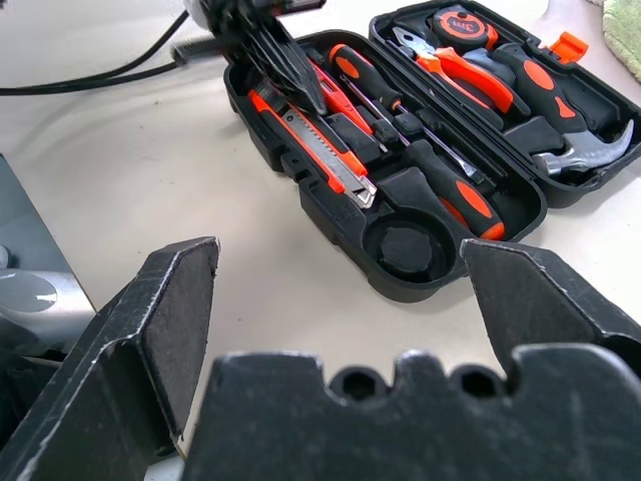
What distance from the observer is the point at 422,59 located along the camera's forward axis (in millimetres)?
343

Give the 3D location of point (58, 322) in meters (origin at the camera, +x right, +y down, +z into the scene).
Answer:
(-0.246, 0.080, 0.378)

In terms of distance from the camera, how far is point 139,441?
2.47 inches

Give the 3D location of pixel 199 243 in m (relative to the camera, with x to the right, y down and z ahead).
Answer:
(-0.026, 0.001, 0.091)

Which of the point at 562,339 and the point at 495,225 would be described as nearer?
the point at 562,339

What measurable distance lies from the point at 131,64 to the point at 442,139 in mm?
273

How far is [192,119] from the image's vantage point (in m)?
0.314

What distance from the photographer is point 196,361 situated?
0.080 m

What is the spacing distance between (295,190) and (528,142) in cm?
18.2

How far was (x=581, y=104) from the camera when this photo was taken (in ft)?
1.082

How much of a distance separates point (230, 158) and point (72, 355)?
0.251m

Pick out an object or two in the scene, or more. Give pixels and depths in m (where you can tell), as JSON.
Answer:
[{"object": "black-and-orange utility knife", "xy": [315, 149], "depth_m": 0.282}, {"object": "small orange screwdriver", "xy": [326, 89]}]

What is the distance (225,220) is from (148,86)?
0.159m

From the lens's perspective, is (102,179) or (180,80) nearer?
(102,179)

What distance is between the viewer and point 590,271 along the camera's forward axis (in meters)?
0.257

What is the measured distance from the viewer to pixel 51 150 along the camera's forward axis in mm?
288

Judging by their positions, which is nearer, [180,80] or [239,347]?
[239,347]

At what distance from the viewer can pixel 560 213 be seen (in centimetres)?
28.4
